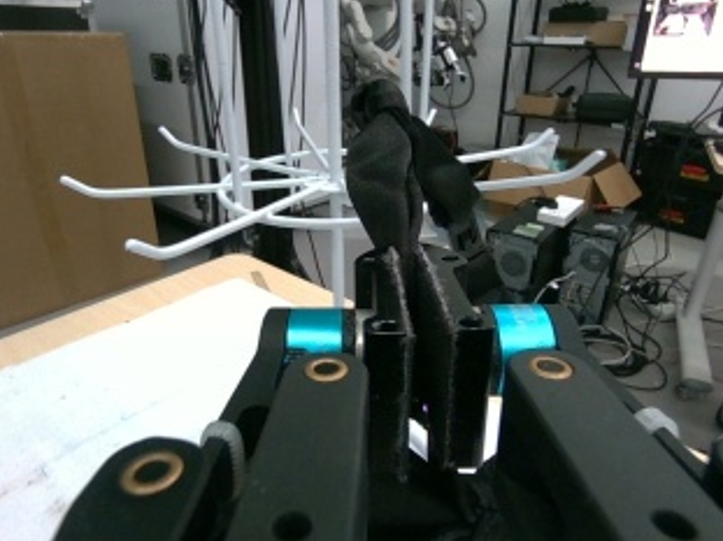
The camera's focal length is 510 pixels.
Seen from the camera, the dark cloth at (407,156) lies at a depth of twelve centimetres.
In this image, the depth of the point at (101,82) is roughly one hundred seventy-two centimetres.
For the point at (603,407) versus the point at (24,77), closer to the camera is the point at (603,407).
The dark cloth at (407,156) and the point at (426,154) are two centimetres apart.
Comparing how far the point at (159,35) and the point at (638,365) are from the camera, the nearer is the point at (638,365).
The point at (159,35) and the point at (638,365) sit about two hundred fifteen centimetres from each other.
